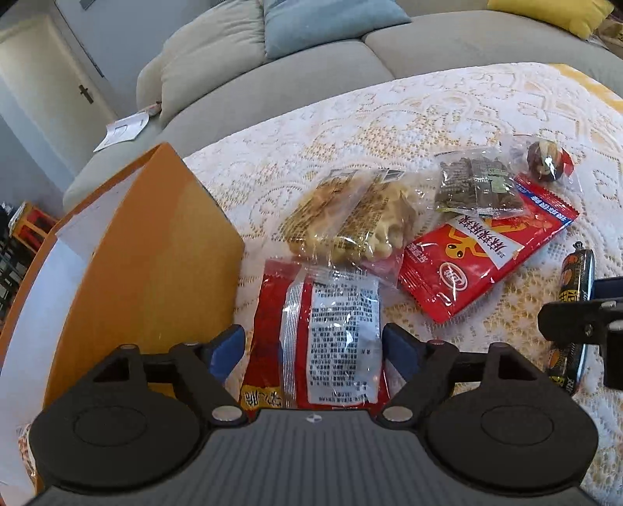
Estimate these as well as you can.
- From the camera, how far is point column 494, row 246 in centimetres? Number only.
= 15.2
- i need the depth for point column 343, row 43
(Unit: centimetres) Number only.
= 61.5
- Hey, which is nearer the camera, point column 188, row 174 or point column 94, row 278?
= point column 94, row 278
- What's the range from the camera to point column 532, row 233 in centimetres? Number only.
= 14.4
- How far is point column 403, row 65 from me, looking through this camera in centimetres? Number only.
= 44.3
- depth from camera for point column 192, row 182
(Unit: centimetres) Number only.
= 19.9
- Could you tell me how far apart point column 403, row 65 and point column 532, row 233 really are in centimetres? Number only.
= 46.3
